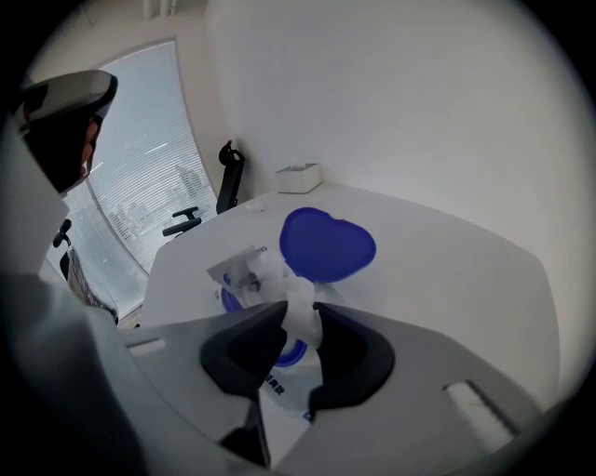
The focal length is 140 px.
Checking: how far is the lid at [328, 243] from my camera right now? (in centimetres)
Roughly 14.4 cm.

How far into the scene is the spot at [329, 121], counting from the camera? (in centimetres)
Roughly 33.6 cm.

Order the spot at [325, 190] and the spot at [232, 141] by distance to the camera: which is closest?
The spot at [325, 190].

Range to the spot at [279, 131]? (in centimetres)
Roughly 50.7 cm.

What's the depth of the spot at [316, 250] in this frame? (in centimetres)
Roughly 14.5 cm.

